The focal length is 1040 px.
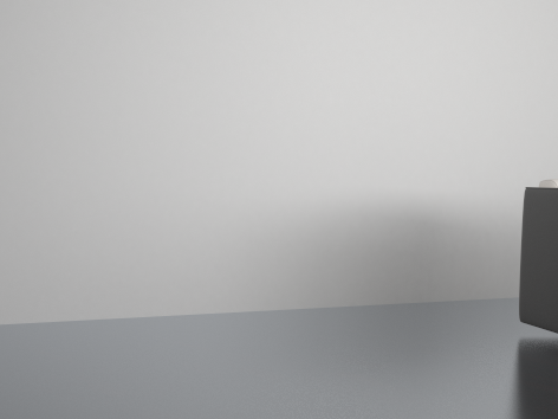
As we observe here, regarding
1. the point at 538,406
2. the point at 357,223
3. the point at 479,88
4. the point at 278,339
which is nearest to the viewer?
the point at 538,406

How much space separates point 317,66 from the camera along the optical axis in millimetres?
5275

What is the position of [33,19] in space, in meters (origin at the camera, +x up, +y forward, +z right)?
(0.78, 4.39, -1.00)

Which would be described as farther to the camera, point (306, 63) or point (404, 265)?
point (404, 265)

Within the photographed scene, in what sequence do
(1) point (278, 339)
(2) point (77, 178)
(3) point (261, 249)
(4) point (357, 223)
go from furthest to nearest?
(4) point (357, 223) > (3) point (261, 249) > (2) point (77, 178) > (1) point (278, 339)

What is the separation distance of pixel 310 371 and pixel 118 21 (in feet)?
6.29

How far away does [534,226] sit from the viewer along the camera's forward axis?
14.8 ft

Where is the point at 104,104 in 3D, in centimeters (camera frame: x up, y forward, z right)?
(45, 460, -74)

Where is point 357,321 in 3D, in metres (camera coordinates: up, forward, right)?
(-0.52, 4.87, 0.37)

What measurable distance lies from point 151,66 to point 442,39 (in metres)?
1.86

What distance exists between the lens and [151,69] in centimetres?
472

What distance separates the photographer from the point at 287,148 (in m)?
5.19

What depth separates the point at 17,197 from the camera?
4395 mm

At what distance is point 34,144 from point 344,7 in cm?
180

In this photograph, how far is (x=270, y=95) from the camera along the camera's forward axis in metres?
5.11

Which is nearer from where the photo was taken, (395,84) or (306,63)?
(306,63)

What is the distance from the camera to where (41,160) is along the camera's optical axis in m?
4.45

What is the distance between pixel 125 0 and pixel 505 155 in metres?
2.60

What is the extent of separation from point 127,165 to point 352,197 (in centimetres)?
131

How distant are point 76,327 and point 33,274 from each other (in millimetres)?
292

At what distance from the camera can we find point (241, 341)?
13.6 feet

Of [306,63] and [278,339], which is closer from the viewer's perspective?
[278,339]

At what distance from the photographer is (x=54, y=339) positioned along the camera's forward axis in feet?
13.3
